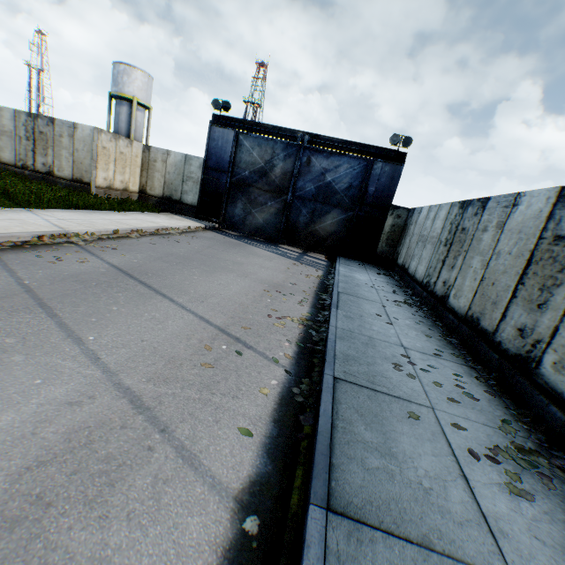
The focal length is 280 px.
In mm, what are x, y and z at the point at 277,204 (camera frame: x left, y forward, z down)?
(286, 16656, -4606)

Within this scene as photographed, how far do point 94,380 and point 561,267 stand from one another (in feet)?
21.4

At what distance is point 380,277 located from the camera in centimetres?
1266

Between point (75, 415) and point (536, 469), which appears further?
point (536, 469)

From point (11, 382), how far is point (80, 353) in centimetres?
71

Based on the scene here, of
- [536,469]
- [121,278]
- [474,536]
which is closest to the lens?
[474,536]

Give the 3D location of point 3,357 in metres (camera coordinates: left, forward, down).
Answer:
(3.09, 3.14, 0.83)

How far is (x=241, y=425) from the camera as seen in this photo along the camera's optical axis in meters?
2.99

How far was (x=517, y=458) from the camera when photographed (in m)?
3.14

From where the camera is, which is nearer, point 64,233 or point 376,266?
point 64,233

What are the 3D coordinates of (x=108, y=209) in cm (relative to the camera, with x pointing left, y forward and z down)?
(835, 1352, -349)

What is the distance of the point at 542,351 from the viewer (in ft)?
13.6

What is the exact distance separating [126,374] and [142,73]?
130ft

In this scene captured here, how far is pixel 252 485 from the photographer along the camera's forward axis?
239 cm

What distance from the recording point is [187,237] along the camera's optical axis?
12375mm

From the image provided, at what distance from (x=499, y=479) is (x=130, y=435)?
3.61 metres

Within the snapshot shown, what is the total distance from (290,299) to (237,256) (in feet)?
14.2

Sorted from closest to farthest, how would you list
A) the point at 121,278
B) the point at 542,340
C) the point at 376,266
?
the point at 542,340 < the point at 121,278 < the point at 376,266

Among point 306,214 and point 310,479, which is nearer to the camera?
point 310,479

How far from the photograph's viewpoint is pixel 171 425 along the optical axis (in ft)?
9.15

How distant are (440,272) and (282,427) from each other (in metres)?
7.69

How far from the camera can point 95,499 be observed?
6.66 feet

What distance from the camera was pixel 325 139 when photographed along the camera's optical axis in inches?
616
